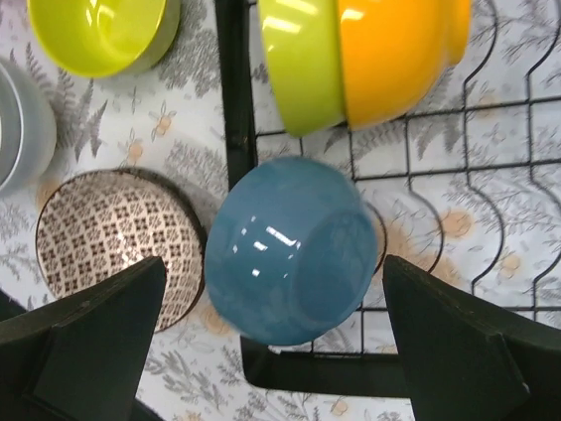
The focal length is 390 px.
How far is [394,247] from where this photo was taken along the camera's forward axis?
282 mm

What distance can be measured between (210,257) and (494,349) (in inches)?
5.90

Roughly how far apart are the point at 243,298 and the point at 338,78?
0.384 feet

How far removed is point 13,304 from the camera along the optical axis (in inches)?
14.79

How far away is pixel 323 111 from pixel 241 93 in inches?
2.61

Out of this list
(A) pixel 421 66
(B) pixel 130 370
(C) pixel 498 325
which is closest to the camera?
(C) pixel 498 325

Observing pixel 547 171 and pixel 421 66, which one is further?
pixel 547 171

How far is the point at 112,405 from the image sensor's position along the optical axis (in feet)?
0.34

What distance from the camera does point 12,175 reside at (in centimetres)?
28.1

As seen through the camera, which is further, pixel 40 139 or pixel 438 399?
pixel 40 139

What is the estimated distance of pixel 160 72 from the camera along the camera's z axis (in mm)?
314

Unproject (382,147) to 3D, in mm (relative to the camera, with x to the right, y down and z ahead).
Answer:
(72, -45, 277)

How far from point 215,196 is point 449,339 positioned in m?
0.24

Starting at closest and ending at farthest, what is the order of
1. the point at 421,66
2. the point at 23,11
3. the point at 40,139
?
the point at 421,66 → the point at 40,139 → the point at 23,11

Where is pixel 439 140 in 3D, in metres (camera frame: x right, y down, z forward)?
(0.109, -0.048, 0.268)

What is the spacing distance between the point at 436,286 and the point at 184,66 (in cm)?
26.9

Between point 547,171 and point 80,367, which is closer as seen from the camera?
point 80,367

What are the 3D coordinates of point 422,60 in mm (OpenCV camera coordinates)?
(63, -67, 175)

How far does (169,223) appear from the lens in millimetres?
248

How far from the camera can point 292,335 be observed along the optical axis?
21.1 centimetres

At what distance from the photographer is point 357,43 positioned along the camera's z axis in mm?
169

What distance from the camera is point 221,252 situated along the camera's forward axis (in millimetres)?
198

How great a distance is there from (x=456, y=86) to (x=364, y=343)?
19.3 centimetres
